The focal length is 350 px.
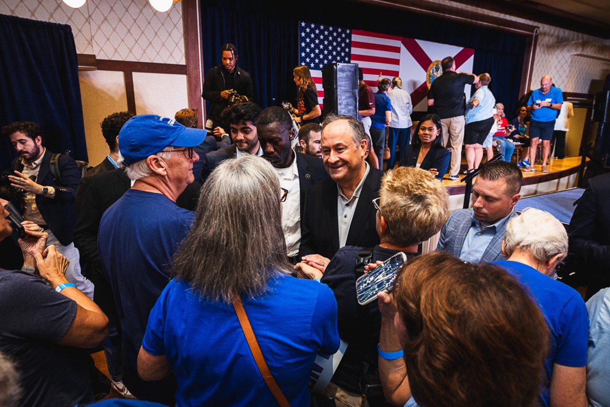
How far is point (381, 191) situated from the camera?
1.33 m

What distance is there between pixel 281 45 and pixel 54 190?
492cm

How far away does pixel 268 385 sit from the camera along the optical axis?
909mm

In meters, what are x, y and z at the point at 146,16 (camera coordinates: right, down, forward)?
(-2.17, -2.54, 4.79)

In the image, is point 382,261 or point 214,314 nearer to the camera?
point 214,314

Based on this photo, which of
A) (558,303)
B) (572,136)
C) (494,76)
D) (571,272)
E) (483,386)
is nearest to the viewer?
(483,386)

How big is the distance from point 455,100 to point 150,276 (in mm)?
5860

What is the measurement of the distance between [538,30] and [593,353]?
36.7ft

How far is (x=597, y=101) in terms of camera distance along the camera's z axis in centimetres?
617

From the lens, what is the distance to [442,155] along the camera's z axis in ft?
12.1

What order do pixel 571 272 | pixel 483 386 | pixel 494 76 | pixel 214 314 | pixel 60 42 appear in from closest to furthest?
pixel 483 386 → pixel 214 314 → pixel 571 272 → pixel 60 42 → pixel 494 76

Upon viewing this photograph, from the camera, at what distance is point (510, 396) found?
59 cm

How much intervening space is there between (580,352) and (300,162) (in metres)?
1.73

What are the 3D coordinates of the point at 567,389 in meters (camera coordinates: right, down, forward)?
(0.80, 0.56, 1.07)

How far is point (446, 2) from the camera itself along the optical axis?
764 centimetres

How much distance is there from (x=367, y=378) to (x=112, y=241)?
1.04m

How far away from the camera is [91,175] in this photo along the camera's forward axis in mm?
2229

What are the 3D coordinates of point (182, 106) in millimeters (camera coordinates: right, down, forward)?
(-1874, -1481, 5367)

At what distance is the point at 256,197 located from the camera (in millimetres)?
946

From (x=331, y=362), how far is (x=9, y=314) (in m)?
0.94

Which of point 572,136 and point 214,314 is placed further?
point 572,136

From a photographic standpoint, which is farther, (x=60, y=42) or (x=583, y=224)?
(x=60, y=42)

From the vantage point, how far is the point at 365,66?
24.0 feet
